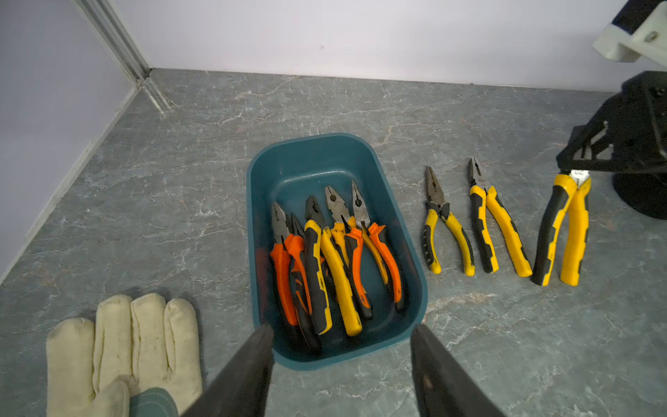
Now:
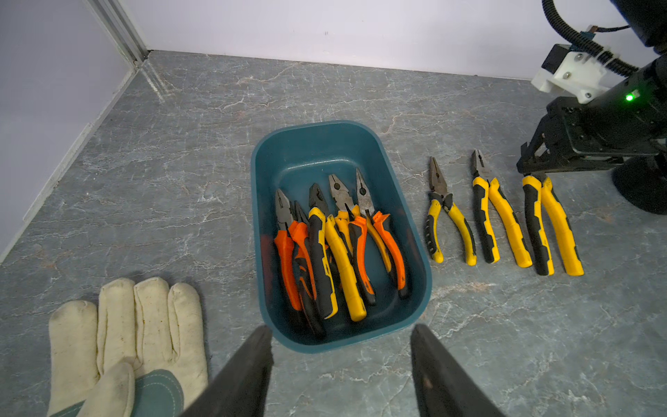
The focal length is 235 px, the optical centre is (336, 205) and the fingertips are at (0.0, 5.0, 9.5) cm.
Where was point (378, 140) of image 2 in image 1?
[372, 151]
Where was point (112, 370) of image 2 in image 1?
[107, 389]
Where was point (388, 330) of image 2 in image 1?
[386, 345]
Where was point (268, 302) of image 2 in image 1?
[263, 317]
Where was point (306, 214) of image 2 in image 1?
[302, 226]
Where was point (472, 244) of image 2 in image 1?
[470, 254]
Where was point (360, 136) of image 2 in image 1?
[355, 148]
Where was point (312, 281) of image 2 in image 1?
[307, 295]
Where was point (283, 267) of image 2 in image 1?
[279, 281]
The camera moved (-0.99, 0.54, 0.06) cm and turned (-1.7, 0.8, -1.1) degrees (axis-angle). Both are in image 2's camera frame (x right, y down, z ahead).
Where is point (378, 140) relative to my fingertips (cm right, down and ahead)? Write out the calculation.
In image 1: (372, 151)
Lens distortion: small
Without the rotation = (372, 151) rotated by (1.7, -0.8, 1.1) degrees = (370, 144)
Shift in x = 370 - 378 = -8 px, too small to triangulate
Depth ~ 30.4 cm
Right of the camera ~ 5.4 cm
Down from the camera ~ -7.8 cm
From the fingertips = (right, down, depth) - fingertips = (5.4, -7.8, 30.4) - (0.0, 5.0, 9.5) = (5.4, -12.8, 20.9) cm
If I closed now, would that point be between the fingertips? no
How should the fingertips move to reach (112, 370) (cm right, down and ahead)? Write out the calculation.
In image 1: (107, 389)
Lens distortion: small
Without the rotation = (107, 389) rotated by (1.7, -0.8, 1.1) degrees = (102, 376)
Shift in x = 102 - 112 = -10 px
Pixels from centre = 102 - 336 = -234 px
Depth = (focal length * move right - pixels from centre * move ahead) / shift = (235 * (-0.99) - (-234) * 0.06) / (-10) = (-232.65 - (-14.04)) / (-10) = -218.61 / (-10) = 21.9 cm
Right of the camera ~ -21.0 cm
Down from the camera ~ 14.5 cm
From the fingertips = (right, down, depth) - fingertips = (-21.0, 14.5, 21.9) - (0.0, 5.0, 9.5) = (-21.0, 9.5, 12.4) cm
If I closed now, would that point be between the fingertips? no
